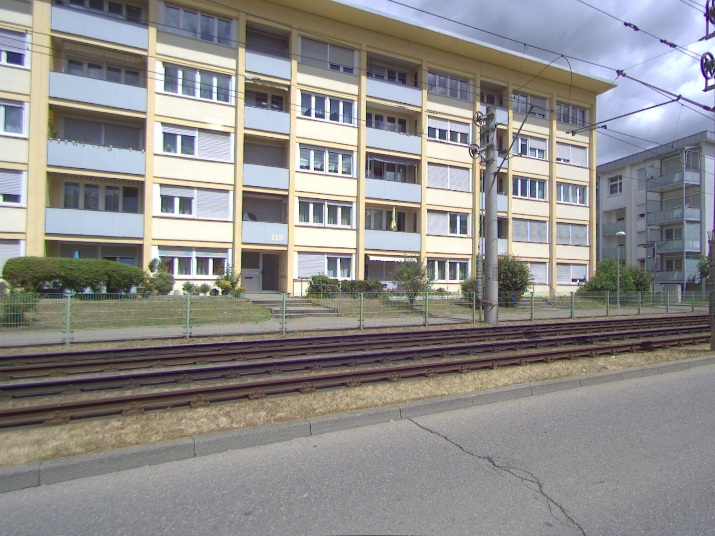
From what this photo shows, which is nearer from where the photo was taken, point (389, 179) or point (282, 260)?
point (282, 260)

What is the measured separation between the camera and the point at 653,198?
40.9m

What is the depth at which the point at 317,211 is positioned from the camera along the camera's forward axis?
2302 cm

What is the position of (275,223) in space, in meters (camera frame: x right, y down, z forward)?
(-3.96, -2.05, 21.47)

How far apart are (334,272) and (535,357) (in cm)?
1518

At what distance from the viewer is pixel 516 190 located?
27.9 m

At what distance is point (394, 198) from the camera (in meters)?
24.0

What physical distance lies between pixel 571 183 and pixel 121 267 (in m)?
27.8

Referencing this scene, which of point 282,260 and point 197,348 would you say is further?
point 282,260

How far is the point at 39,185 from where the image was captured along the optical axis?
58.8ft

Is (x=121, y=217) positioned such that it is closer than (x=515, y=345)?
No

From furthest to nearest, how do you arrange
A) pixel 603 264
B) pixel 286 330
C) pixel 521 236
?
pixel 521 236 > pixel 603 264 > pixel 286 330

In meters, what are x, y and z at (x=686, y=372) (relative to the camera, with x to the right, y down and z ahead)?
(5.18, 1.57, 6.68)

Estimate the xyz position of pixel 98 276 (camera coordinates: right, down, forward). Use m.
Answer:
(-9.62, 0.30, 16.83)

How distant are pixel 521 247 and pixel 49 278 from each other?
80.2 ft

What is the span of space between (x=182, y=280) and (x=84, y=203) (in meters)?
5.35

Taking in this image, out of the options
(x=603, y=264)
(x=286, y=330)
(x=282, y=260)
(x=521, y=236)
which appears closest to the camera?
(x=286, y=330)

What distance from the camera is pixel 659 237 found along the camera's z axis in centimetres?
3841

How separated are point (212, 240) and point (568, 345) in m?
16.1

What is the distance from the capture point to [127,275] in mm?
17486

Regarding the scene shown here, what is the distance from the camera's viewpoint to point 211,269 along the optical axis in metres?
20.9

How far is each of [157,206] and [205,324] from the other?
360 inches

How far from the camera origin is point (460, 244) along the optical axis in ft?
84.9
